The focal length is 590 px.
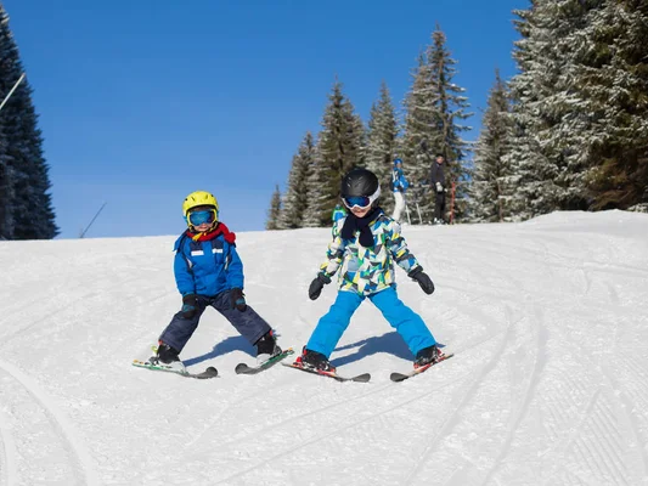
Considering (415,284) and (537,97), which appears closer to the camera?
(415,284)

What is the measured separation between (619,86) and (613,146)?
5.95ft

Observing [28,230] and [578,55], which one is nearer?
[578,55]

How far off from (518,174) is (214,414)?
27678mm

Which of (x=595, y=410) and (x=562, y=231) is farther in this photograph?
(x=562, y=231)

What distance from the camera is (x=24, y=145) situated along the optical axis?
38.1 meters

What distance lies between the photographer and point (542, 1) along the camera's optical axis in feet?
83.0

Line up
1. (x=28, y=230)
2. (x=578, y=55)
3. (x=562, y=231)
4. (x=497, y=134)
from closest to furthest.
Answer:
(x=562, y=231) → (x=578, y=55) → (x=28, y=230) → (x=497, y=134)

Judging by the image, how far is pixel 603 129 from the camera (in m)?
16.5

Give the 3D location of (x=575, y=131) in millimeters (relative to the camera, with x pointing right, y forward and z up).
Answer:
(8156, 19044, 3605)

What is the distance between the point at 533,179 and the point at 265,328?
2636 centimetres

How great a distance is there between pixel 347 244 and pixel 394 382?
1.18 metres

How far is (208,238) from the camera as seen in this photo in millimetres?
5151

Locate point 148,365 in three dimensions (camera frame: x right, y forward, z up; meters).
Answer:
(-1.43, 4.78, -1.00)

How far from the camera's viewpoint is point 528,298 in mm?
6770

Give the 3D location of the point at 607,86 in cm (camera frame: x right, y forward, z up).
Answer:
(766, 1590, 423)

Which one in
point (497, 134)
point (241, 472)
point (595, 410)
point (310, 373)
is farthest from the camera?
point (497, 134)

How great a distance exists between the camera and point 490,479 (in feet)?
8.54

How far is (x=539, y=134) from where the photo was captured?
880 inches

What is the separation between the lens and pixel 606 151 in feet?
56.0

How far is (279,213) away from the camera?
69036 mm

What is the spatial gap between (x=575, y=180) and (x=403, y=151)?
2128 centimetres

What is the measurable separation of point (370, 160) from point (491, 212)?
11.1m
